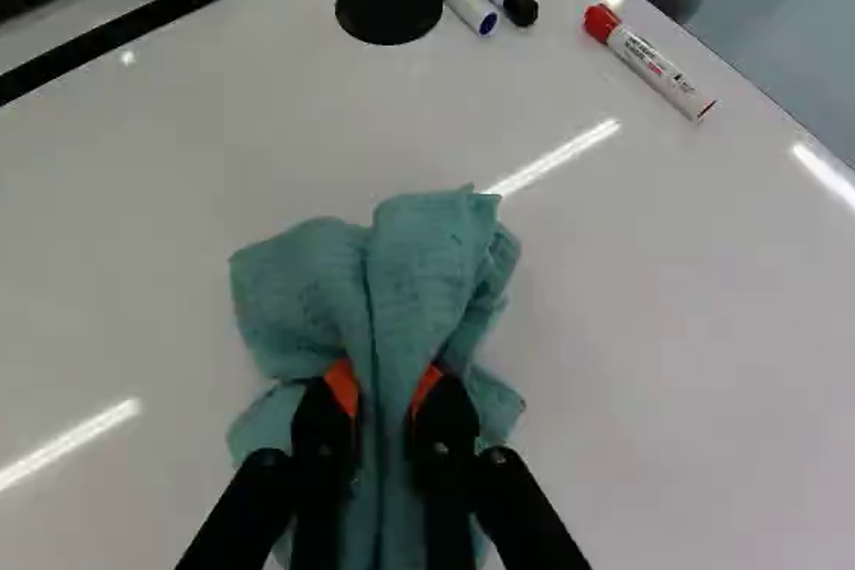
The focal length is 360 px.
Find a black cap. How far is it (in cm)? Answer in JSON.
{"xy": [519, 6], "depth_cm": 28.5}
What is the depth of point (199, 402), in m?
0.21
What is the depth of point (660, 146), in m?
0.26
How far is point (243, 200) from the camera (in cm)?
25.0
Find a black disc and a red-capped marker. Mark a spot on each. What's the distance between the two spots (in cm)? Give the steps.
Black disc: at (385, 9), depth ≈ 30.2 cm
Red-capped marker: at (604, 25), depth ≈ 28.0 cm
Offset in the image plane ≈ 17.4 cm
Depth offset = 30.2 - 28.0 = 2.2 cm
Total distance = √(offset in the image plane² + depth offset²) = √(17.4² + 2.2²) = 17.5 cm
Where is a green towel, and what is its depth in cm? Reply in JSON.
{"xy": [397, 294], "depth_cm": 13.0}
